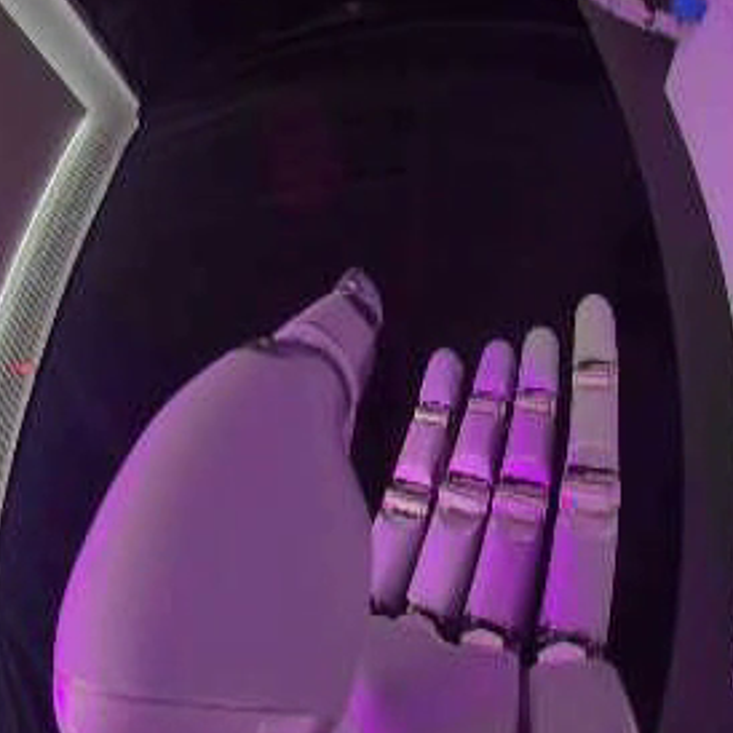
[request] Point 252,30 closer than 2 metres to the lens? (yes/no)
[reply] yes
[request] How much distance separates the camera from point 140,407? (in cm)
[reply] 80.2 centimetres
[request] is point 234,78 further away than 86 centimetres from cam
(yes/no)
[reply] yes
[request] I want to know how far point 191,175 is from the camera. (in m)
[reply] 1.046 metres
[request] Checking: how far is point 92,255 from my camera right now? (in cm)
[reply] 108.3 centimetres
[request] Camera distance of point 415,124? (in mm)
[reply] 880 millimetres
